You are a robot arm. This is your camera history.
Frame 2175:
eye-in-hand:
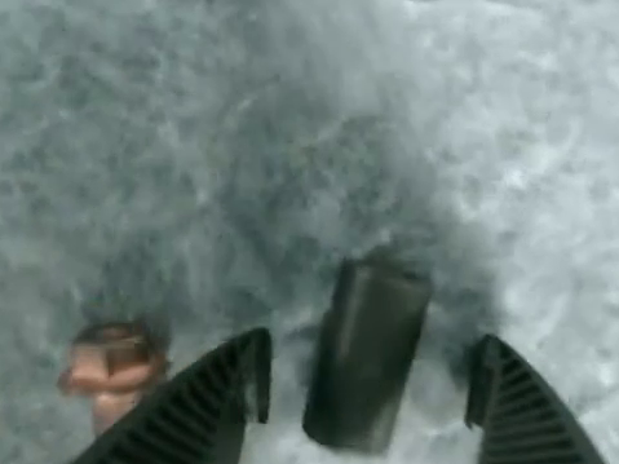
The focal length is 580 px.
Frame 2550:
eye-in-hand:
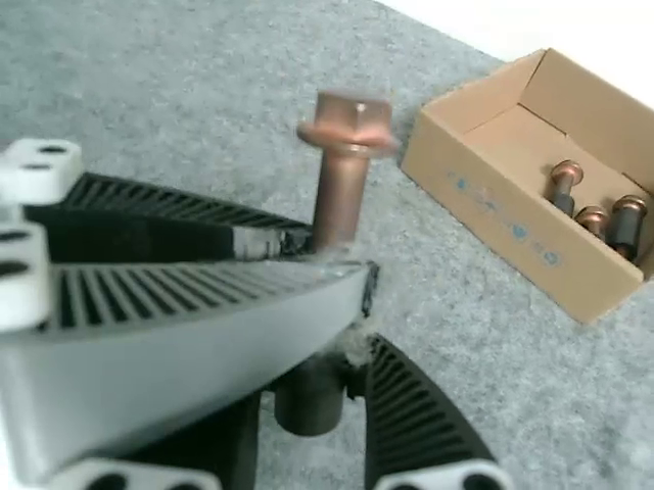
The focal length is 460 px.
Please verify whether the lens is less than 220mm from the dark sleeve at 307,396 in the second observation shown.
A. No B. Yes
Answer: B.
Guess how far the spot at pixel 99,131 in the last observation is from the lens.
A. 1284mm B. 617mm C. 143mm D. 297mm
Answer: D.
